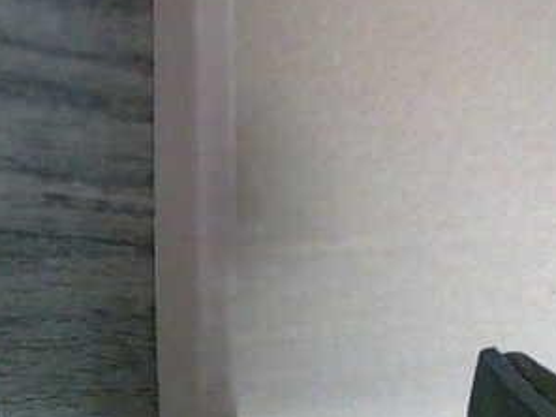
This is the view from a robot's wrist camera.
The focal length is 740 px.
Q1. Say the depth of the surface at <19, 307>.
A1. about 12.0 centimetres

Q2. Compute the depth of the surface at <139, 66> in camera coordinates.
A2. about 12.4 centimetres

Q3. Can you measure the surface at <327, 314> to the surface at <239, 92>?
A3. about 4.4 centimetres

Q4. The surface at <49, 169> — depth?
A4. about 12.0 centimetres

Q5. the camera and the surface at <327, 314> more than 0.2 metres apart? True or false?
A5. false

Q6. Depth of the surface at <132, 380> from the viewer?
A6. about 12.7 centimetres

